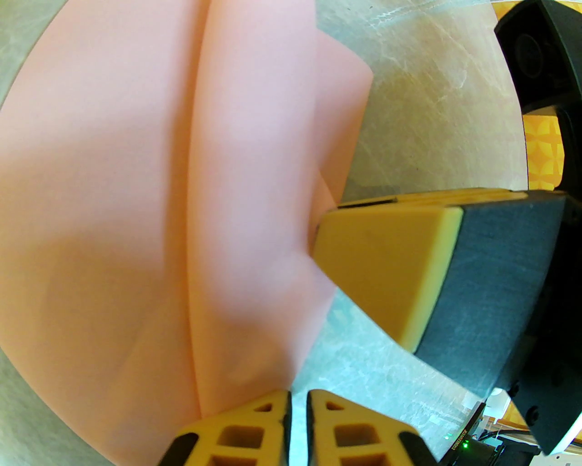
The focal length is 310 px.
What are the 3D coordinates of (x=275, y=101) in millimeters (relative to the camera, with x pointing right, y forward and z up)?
(-4, 70, 36)

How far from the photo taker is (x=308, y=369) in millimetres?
98

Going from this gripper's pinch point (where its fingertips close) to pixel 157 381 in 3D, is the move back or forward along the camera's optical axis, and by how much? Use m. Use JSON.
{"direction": "back", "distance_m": 0.026}

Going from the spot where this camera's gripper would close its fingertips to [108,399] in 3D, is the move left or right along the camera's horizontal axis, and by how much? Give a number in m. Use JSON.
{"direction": "left", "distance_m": 0.040}

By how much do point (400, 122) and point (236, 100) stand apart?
79 mm

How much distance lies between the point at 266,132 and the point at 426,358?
66mm

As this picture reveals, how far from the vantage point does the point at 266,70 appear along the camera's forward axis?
6.7cm

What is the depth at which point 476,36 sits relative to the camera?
0.193 meters

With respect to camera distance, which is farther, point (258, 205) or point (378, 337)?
point (378, 337)

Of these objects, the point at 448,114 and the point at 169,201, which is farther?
the point at 448,114

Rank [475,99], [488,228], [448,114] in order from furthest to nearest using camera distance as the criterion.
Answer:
1. [475,99]
2. [448,114]
3. [488,228]

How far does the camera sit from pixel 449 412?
0.775 ft

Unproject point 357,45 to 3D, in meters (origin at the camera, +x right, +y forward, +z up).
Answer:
(0.025, 0.094, 0.075)

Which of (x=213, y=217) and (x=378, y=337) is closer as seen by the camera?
(x=213, y=217)

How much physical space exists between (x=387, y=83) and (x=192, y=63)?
0.081m

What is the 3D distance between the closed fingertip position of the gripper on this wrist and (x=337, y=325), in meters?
0.030

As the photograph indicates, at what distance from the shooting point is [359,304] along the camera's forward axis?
0.239ft

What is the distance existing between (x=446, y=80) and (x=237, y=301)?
0.551 ft

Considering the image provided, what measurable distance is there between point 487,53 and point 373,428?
0.341 m

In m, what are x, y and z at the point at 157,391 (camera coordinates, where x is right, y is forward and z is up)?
(-0.034, 0.066, -0.038)

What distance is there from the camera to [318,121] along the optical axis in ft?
0.273

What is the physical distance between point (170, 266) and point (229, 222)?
0.017 m

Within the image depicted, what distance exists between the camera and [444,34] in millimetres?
143

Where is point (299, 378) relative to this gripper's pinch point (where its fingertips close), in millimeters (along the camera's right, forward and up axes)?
(9, 5, 0)

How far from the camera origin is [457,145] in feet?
0.505

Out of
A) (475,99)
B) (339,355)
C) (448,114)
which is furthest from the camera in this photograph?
(475,99)

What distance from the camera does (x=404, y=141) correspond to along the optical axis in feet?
0.383
